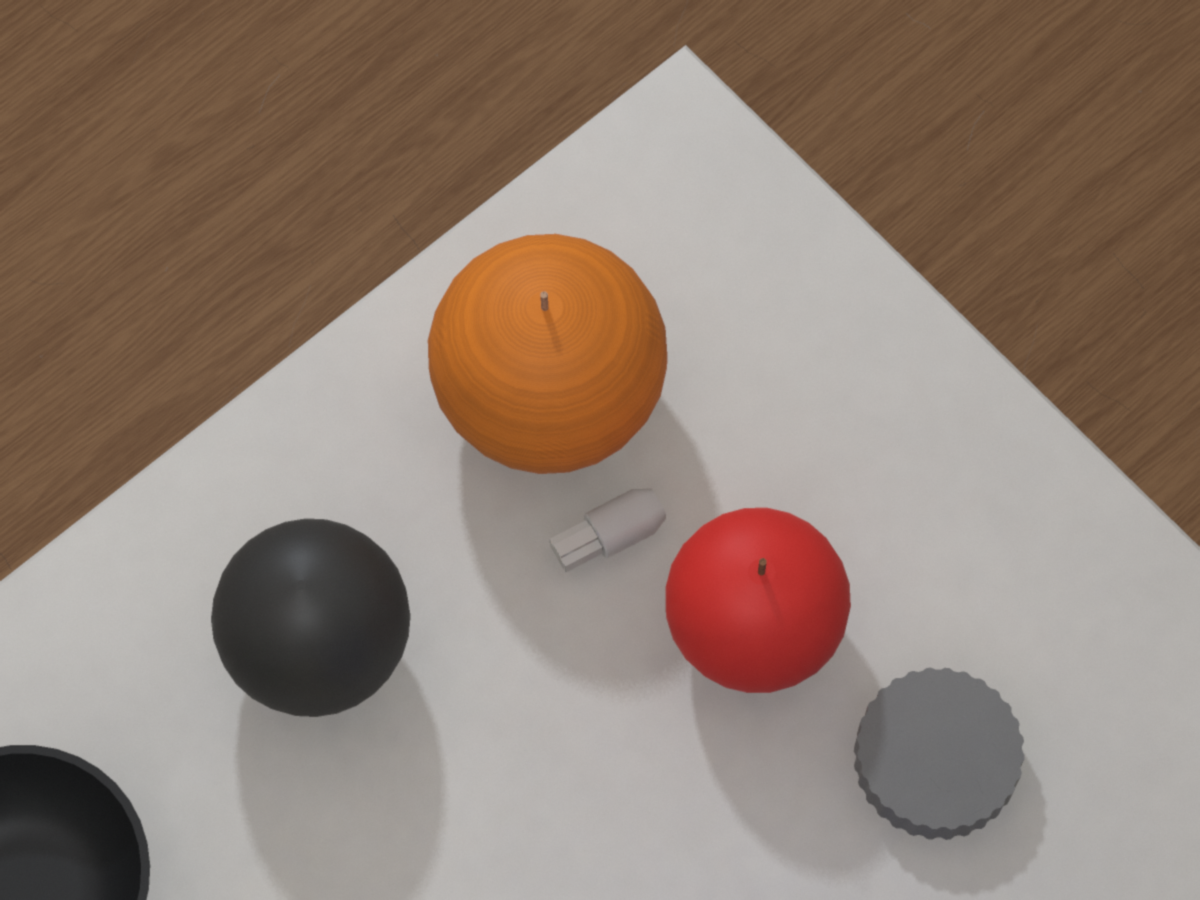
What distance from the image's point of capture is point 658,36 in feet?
6.295

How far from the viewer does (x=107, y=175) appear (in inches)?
74.11

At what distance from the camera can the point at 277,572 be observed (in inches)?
36.22

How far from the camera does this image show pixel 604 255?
963 millimetres

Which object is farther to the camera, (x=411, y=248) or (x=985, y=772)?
(x=411, y=248)

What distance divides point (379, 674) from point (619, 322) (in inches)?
5.61

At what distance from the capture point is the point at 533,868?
0.949m

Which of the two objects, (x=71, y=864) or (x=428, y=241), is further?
(x=428, y=241)

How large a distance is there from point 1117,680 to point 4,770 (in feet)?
1.249

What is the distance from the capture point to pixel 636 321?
3.125 ft

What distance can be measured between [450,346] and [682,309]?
0.363ft

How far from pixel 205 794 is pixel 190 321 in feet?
3.001

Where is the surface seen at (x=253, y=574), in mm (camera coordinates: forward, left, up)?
(923, 114, -41)

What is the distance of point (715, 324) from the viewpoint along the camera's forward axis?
1024mm

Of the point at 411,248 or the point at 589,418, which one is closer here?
the point at 589,418

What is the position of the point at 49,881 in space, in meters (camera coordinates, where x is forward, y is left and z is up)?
(0.945, 0.185, -0.145)

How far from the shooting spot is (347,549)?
929 mm

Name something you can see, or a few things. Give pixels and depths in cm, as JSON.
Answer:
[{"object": "ball", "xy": [310, 617], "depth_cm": 91.5}]
